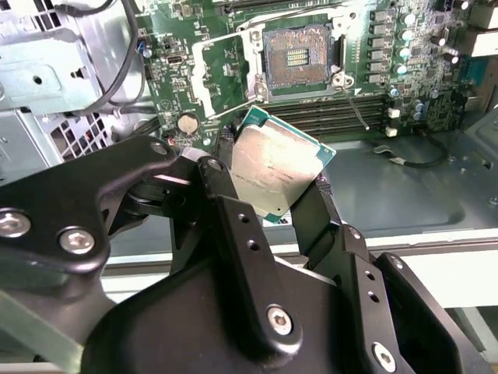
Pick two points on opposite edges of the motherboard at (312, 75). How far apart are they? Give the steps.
Actual size ≈ 29.5 cm
Edges: (146, 75), (464, 75)
Size in pixels = 464 − 146 = 318 px
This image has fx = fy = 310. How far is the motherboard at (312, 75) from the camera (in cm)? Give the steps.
Depth = focal length × actual size ÷ size in pixels = 310 × 29.5 ÷ 318 = 28.8 cm
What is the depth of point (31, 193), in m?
0.07
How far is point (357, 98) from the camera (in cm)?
29.6
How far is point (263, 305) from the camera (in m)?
0.06
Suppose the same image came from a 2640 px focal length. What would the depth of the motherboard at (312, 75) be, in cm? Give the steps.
Depth = focal length × actual size ÷ size in pixels = 2640 × 29.5 ÷ 318 = 244.9 cm
